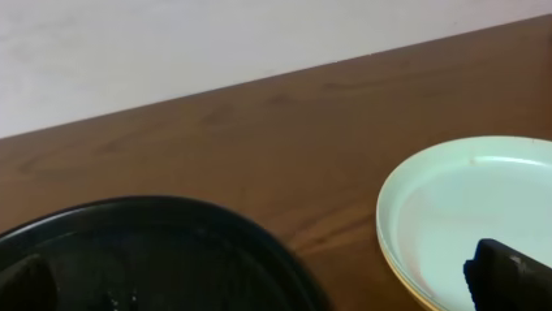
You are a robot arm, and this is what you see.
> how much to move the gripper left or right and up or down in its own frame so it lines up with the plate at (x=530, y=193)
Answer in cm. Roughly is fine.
It's 21 centimetres to the right and 10 centimetres down in the gripper's frame.
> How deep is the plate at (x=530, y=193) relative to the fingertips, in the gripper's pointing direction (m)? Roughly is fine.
Estimated 0.19 metres.
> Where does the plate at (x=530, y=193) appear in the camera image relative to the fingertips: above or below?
The plate at (x=530, y=193) appears above the fingertips in the camera image.
